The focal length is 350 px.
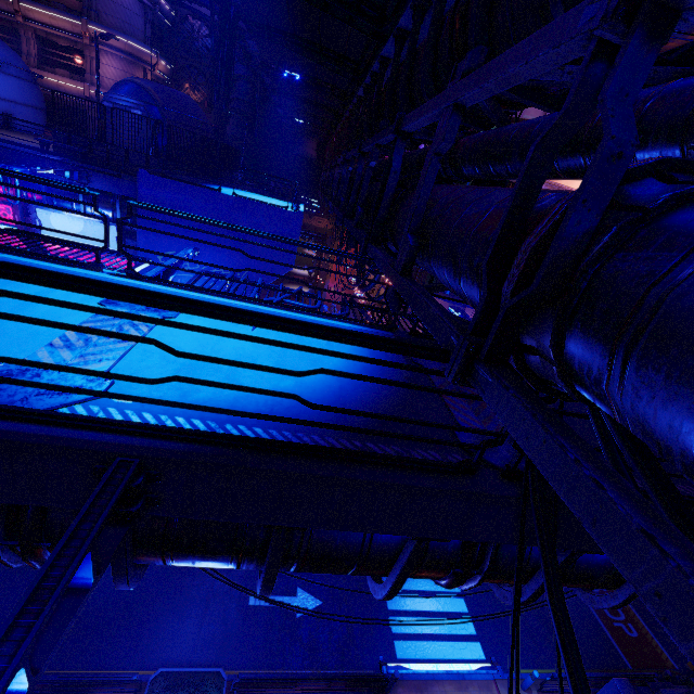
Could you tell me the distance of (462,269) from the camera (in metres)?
3.58

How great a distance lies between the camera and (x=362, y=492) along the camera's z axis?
10.3 feet

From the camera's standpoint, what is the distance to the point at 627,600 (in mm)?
4832

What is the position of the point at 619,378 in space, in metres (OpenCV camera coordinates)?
(1.41, 0.17, 1.79)

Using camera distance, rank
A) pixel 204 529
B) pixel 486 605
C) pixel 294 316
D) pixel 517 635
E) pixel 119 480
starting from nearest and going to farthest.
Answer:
pixel 119 480 → pixel 517 635 → pixel 204 529 → pixel 294 316 → pixel 486 605

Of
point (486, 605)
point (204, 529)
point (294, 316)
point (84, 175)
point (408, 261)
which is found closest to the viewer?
point (204, 529)

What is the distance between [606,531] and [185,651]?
15609 mm

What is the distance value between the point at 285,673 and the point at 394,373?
11.4 metres

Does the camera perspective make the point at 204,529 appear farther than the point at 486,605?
No

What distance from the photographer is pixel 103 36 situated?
17.4m

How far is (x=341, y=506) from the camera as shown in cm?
320

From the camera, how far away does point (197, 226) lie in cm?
1627

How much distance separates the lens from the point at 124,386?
11.9ft

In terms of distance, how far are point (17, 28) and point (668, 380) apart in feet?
163

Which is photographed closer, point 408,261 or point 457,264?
point 457,264

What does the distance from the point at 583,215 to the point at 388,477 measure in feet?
8.20

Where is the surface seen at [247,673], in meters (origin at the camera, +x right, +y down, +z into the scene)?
(-3.02, 9.97, 10.58)

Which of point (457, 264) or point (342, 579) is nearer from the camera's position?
point (457, 264)

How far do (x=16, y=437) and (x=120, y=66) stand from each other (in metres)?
43.7

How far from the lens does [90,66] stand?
3131 cm

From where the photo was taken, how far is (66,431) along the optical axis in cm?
276

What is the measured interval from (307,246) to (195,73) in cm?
4599

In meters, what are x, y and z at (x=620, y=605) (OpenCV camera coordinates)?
(3.88, 3.67, 4.92)
